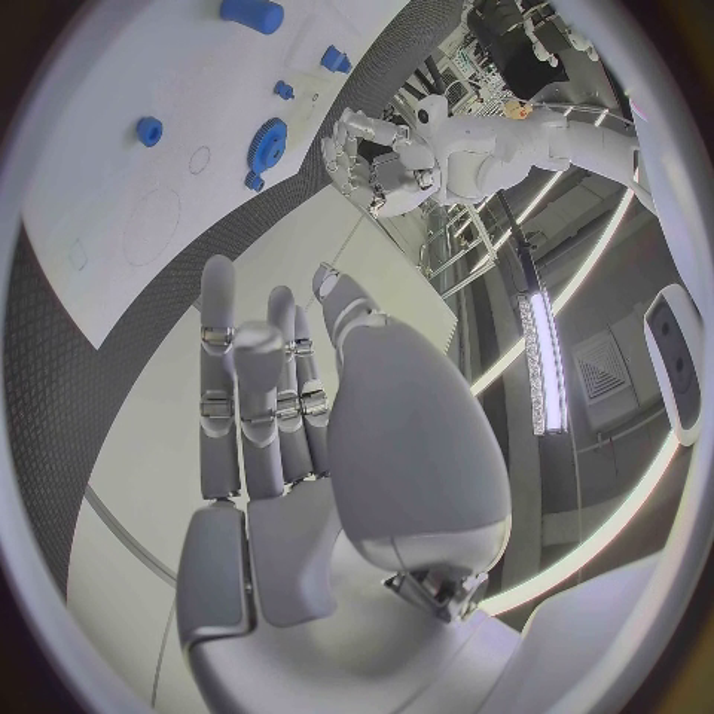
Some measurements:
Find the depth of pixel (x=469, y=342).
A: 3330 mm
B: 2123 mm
B
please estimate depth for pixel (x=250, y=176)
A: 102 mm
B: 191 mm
B
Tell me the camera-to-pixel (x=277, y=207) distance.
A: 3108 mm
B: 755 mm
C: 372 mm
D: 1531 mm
C
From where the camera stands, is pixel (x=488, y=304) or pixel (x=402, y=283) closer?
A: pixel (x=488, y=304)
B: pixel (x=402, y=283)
B
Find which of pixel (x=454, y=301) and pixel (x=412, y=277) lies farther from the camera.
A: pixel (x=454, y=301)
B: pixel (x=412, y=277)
A
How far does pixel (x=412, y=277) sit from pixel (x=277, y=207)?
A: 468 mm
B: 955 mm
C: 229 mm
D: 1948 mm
B
